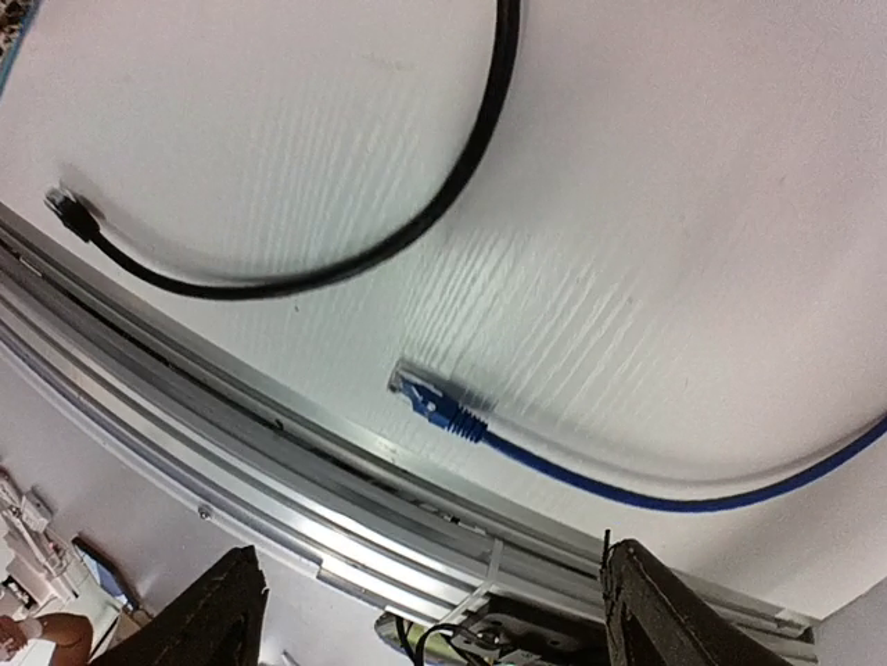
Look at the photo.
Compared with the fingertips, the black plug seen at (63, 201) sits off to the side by 19 cm left.
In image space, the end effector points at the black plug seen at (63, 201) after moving up.
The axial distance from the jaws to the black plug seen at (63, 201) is 14 cm.
